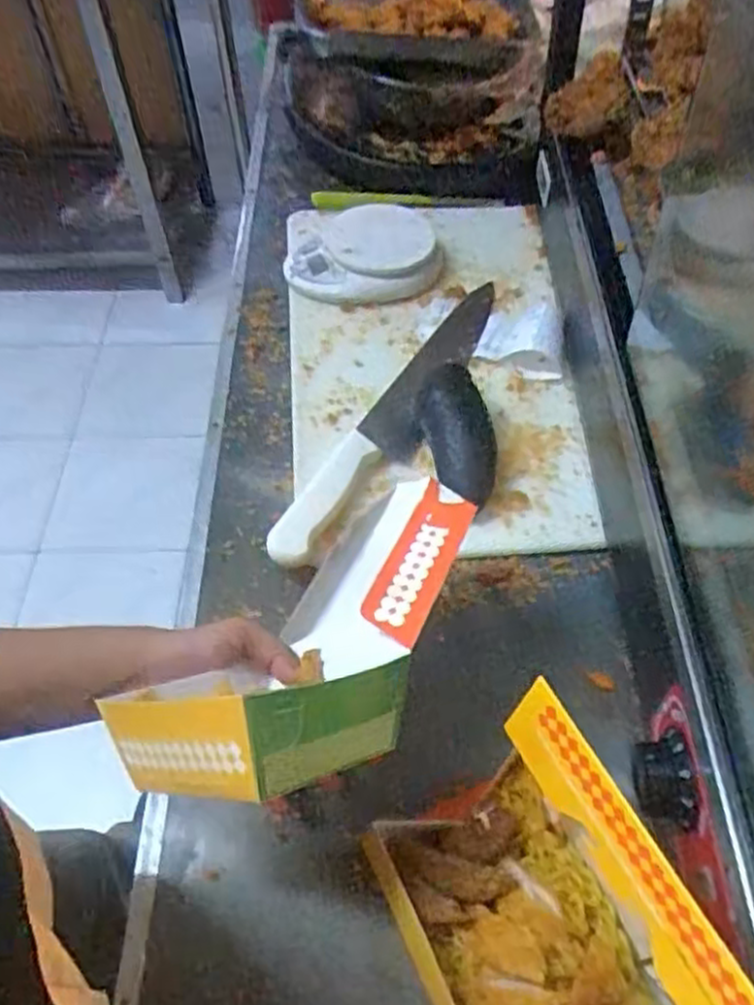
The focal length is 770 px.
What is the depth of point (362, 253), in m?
0.730
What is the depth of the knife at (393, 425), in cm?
63.6
